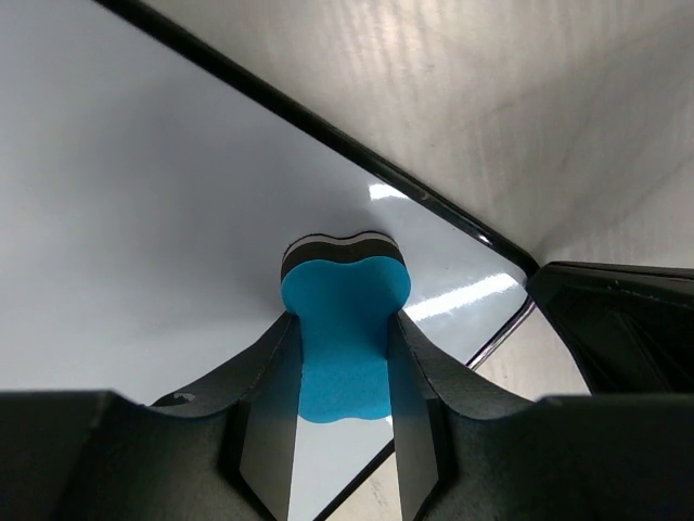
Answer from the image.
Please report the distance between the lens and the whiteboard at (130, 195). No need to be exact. ~0.13 m
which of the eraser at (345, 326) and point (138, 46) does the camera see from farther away The eraser at (345, 326)
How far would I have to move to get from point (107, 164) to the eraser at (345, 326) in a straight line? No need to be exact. ~0.09 m
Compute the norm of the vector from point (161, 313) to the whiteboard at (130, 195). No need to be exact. ~0.04 m
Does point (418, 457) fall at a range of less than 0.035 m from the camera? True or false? False
